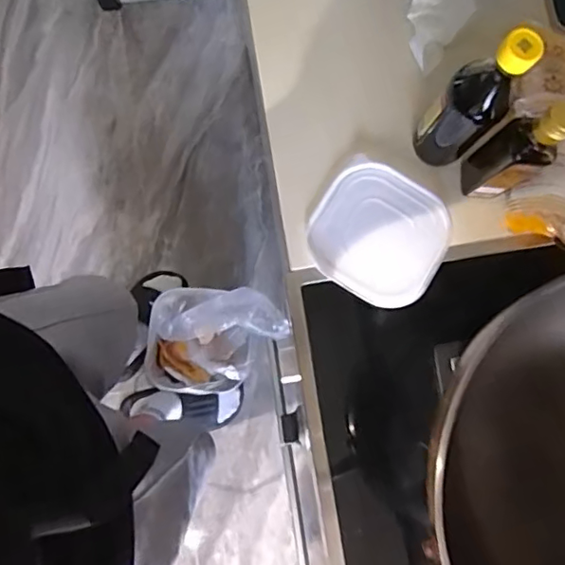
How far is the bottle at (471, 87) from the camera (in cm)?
56.3
